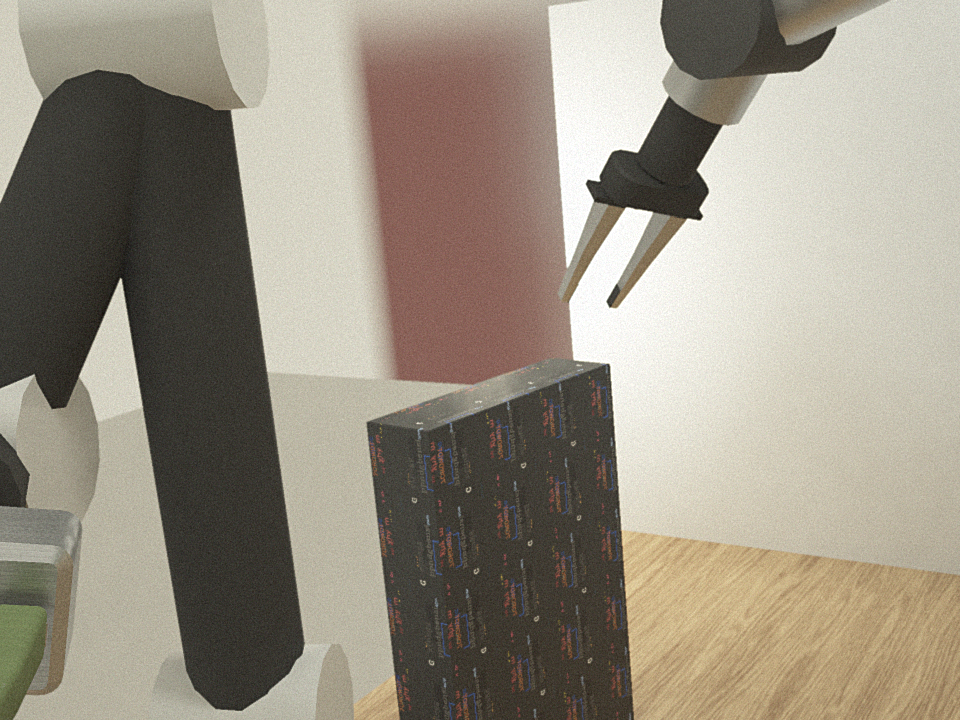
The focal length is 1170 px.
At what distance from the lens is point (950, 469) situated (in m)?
1.132

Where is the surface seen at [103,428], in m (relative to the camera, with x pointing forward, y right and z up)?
(5.908, -1.896, -0.345)

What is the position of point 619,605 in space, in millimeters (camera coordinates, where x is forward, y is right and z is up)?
(891, 106, -187)

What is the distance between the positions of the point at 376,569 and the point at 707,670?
9.240 ft

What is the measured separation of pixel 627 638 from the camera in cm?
90.3

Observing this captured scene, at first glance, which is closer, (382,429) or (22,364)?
(22,364)

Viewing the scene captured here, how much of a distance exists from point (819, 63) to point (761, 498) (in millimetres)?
449

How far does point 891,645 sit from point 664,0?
0.587 m

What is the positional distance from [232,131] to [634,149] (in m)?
0.741

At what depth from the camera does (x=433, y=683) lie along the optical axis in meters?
0.768

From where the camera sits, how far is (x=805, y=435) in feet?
3.951

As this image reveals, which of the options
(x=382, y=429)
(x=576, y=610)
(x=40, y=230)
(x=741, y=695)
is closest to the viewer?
(x=40, y=230)

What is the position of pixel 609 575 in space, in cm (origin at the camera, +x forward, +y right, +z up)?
(87.8, 9.7, -16.1)

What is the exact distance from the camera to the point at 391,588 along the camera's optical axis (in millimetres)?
775

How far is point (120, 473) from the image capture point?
16.677ft

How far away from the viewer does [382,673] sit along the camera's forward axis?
119.76 inches

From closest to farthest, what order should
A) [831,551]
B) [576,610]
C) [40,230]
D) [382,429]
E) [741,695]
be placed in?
[40,230] < [382,429] < [576,610] < [741,695] < [831,551]

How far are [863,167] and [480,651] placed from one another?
0.623m

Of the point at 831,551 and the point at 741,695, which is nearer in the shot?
the point at 741,695

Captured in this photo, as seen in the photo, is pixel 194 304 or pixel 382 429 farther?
pixel 382 429

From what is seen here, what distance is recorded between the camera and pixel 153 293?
54.5cm

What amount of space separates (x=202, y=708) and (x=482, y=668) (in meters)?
0.230

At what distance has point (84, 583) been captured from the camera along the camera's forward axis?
151.59 inches
